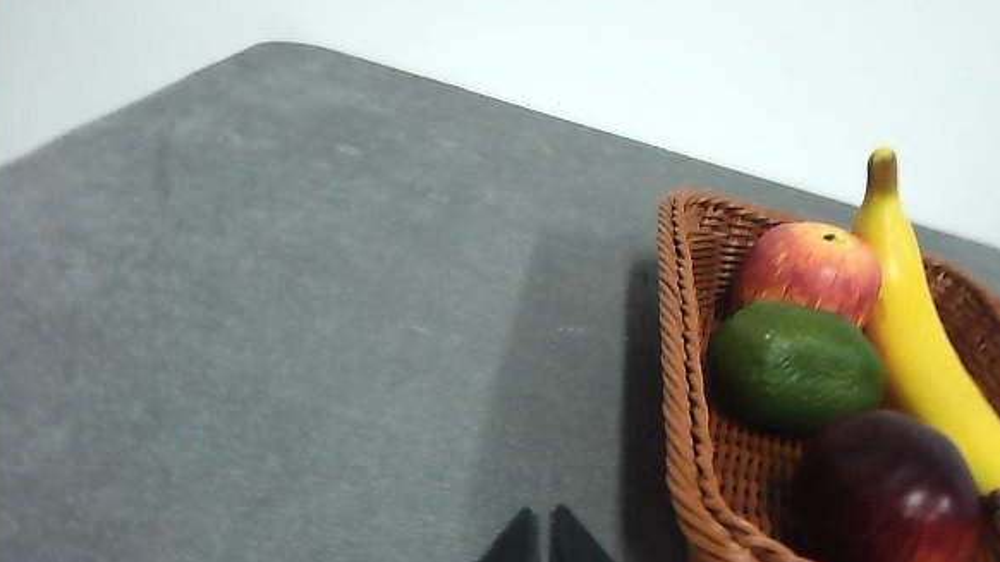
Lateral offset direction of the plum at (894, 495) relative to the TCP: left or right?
right
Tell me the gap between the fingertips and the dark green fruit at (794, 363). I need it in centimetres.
approx. 22.9 centimetres
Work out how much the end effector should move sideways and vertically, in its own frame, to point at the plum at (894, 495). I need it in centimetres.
right: 11.5 centimetres, then down: 6.7 centimetres
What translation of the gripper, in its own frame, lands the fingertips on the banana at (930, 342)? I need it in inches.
right: 7.2 inches, then down: 2.4 inches, then forward: 9.8 inches
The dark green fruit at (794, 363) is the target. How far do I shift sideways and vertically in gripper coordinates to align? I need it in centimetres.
right: 10.3 centimetres, then down: 5.1 centimetres
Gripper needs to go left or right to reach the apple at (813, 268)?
right
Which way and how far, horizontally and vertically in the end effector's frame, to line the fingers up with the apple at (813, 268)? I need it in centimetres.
right: 12.7 centimetres, then down: 2.7 centimetres
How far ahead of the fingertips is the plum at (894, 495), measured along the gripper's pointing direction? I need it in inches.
approx. 4.8 inches
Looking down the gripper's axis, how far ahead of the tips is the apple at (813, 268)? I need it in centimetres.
approx. 25.7 centimetres
